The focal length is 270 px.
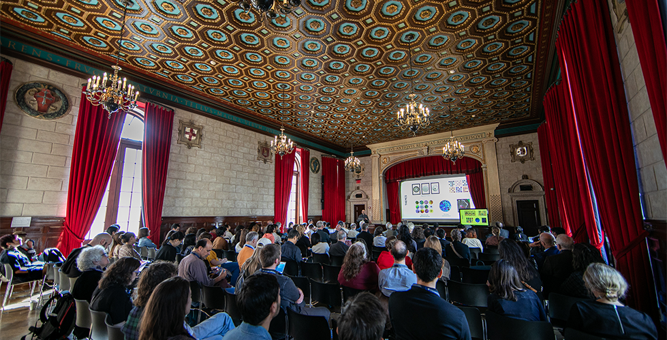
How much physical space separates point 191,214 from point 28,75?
4742 millimetres

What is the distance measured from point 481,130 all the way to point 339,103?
676cm

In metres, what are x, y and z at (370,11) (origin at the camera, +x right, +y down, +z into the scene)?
(0.71, -3.04, 5.16)

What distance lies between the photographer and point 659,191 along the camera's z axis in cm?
226

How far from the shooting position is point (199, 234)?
203 inches

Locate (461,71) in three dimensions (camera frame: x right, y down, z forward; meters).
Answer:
(3.52, -2.71, 7.37)

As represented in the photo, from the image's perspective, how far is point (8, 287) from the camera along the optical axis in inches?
155

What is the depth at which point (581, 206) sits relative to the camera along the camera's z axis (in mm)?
5262

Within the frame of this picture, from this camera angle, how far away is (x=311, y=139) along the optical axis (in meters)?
13.6

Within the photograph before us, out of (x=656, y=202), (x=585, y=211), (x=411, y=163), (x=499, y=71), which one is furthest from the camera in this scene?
(x=411, y=163)

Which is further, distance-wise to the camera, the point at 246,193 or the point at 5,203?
the point at 246,193

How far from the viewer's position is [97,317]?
206 cm

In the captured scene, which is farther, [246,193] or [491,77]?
[246,193]

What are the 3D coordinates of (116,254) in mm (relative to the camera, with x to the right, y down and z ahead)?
(-3269, 1275, 4047)

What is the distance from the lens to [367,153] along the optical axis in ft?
50.4

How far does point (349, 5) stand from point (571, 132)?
4.33 meters

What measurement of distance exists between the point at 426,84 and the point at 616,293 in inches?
292

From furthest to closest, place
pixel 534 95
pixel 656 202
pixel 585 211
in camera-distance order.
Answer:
1. pixel 534 95
2. pixel 585 211
3. pixel 656 202

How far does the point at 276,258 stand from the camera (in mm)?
2523

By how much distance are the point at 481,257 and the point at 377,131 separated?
859 centimetres

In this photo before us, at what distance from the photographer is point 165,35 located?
582 cm

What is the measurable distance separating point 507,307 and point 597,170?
8.25ft

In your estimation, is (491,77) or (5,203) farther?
(491,77)
